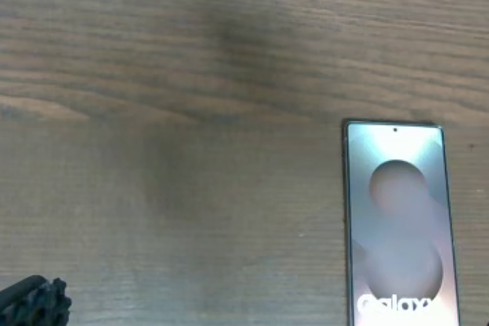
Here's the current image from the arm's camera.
The phone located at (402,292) sideways from the fingers: how far in mm? Use a full sentence. The lateral shift required before the jaws line up with the phone is 85 millimetres to the right.
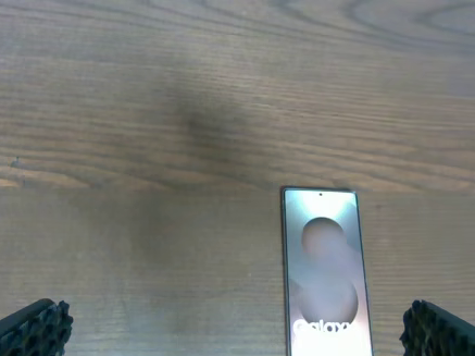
The phone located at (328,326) sideways from the fingers: how far in mm? Use a full sentence. The lateral shift required before the jaws line up with the phone is 83 millimetres to the right.
